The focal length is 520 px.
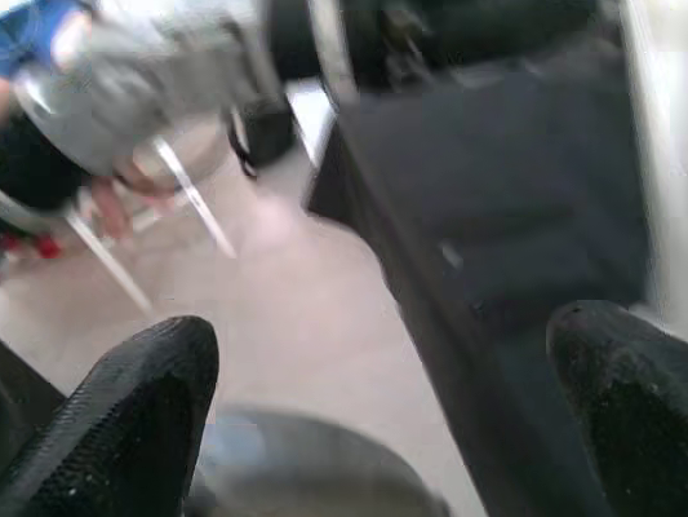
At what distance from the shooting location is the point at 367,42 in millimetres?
239

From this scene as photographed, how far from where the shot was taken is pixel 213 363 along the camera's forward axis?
9.9 centimetres

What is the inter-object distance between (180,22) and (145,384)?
0.208m

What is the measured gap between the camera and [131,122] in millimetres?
255

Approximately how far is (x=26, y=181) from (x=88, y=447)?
24.9 cm

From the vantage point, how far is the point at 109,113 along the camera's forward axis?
0.251m

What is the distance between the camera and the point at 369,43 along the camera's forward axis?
240mm

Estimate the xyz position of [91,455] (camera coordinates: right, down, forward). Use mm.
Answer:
(-31, 24, 62)

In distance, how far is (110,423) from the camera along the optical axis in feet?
0.217

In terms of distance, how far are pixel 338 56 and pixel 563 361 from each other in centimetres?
19.0

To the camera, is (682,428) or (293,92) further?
(293,92)

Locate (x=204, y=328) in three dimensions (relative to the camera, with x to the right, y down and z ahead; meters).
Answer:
(-0.026, 0.013, 0.099)

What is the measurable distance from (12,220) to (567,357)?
0.936ft

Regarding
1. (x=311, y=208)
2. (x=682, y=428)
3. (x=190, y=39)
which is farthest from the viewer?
(x=311, y=208)

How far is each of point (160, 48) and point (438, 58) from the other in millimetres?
126

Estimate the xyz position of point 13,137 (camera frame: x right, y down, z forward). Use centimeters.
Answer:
(-16.3, -6.0, 25.8)

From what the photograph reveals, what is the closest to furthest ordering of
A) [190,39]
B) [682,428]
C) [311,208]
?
1. [682,428]
2. [190,39]
3. [311,208]

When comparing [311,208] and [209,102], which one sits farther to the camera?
[311,208]

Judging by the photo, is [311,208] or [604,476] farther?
[311,208]

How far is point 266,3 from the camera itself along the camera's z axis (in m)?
0.238

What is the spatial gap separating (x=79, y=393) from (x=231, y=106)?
210mm

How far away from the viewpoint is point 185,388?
8.2 centimetres

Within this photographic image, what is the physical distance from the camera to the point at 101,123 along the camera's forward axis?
0.254 metres
